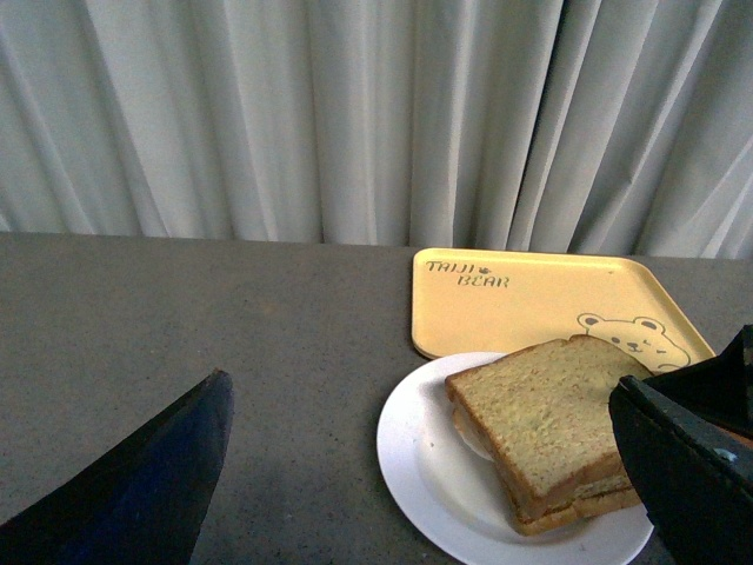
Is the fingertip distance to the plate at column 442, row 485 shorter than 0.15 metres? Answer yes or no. No
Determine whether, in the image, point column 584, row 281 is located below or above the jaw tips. Above
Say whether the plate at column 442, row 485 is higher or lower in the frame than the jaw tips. Lower
